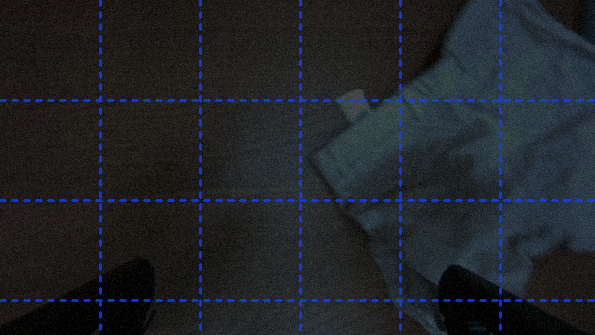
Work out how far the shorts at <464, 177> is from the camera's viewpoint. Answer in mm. 444 mm
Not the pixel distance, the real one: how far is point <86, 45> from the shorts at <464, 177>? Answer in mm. 534 mm
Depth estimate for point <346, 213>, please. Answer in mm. 417 mm
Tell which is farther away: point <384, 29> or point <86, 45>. point <384, 29>
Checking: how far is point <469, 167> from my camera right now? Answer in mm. 444 mm
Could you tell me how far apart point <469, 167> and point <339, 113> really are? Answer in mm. 210 mm
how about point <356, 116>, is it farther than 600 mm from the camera nope
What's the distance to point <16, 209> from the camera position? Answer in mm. 340 mm
